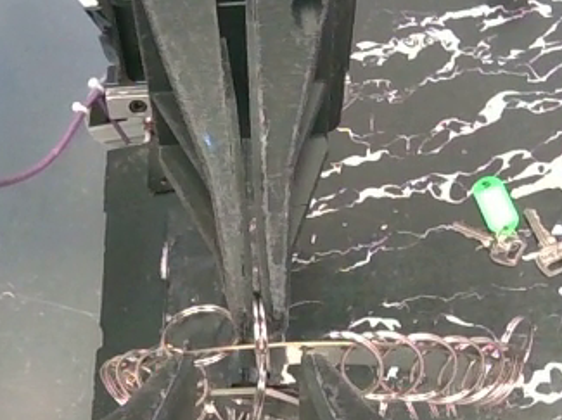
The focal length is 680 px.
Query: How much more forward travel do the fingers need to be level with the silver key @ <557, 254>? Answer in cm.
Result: 23.5 centimetres
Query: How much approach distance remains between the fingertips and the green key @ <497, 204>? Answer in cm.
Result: 27.9 centimetres
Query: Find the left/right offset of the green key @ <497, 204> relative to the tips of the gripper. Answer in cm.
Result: 17.8 centimetres to the right
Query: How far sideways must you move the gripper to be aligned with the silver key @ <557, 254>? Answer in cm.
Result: 21.2 centimetres to the right
